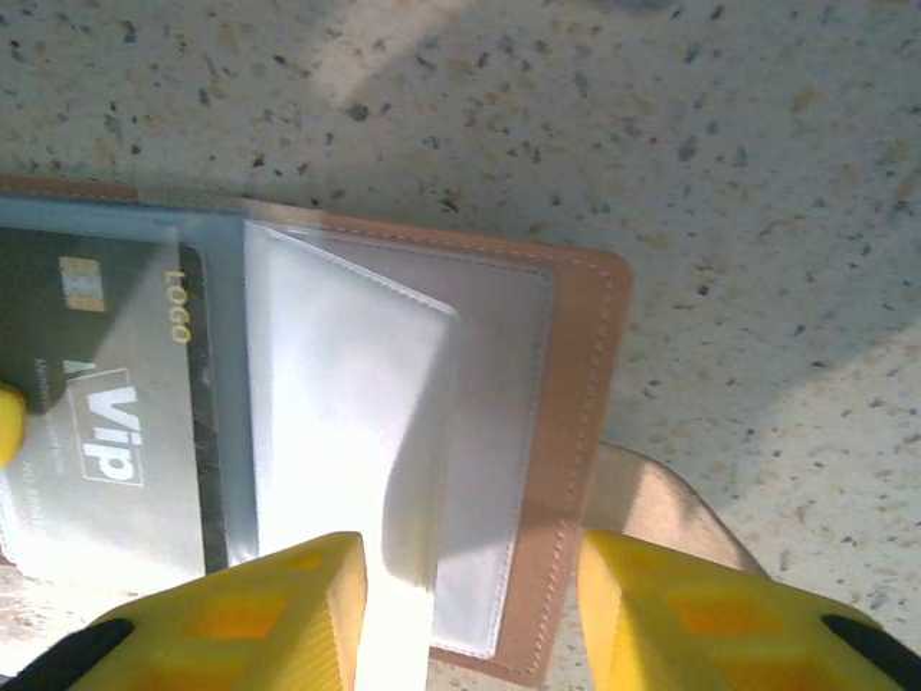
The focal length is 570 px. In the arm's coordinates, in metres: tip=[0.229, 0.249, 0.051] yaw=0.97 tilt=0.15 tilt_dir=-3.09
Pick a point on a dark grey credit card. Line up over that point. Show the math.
Dark grey credit card: pixel (112, 482)
Going straight down, the gripper lands at: (482, 466)
Error right in the picture ~ -0.085 m
Error up in the picture ~ -0.006 m
Picture right, in the arm's axes = (cos(yaw), sin(yaw)) = (cos(0.97), sin(0.97)) = (0.565, 0.825)
Picture up, in the arm's axes = (-sin(yaw), cos(yaw)) = (-0.825, 0.565)
Move = error right * picture right + error up * picture up = -0.085 * (0.565, 0.825) + (-0.006) * (-0.825, 0.565) = (-0.043, -0.074) m
New position = tip + move = (0.229, 0.249) + (-0.043, -0.074) = (0.186, 0.175) m
Length of the move = sqrt((-0.043)**2 + (-0.074)**2) = 0.086 m
Lined up before the move (within 0.02 m)? 0.086 >= 0.02, so no
